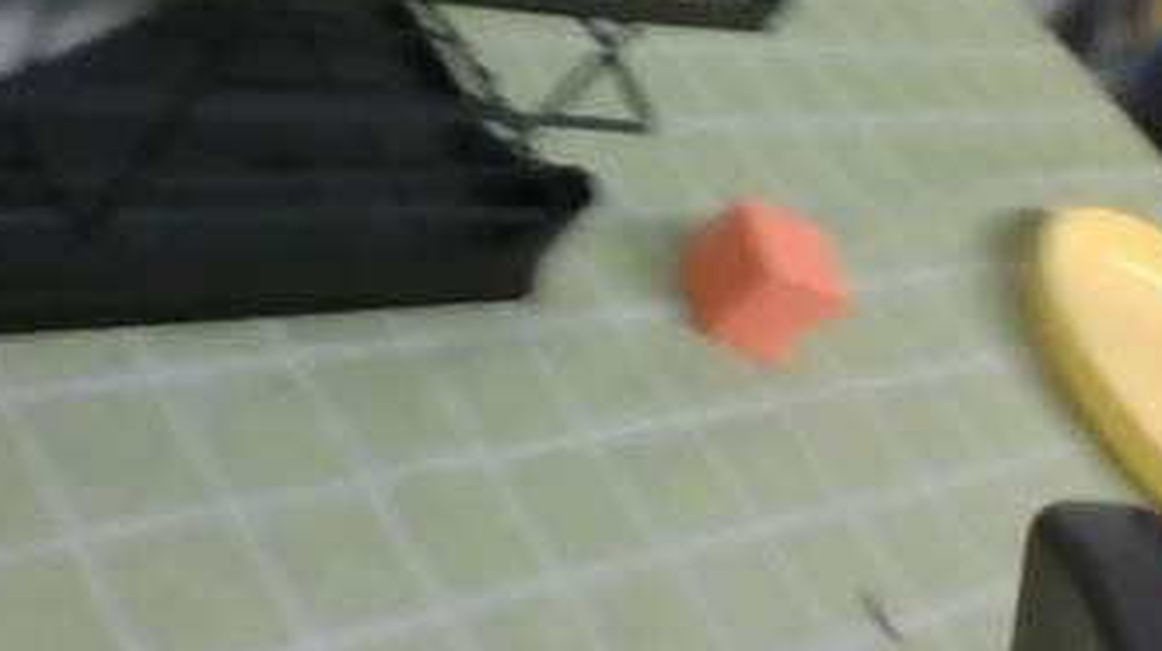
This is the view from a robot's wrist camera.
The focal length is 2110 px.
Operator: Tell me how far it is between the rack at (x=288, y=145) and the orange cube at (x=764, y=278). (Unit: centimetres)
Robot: 17.2
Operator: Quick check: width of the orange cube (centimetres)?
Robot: 5.6
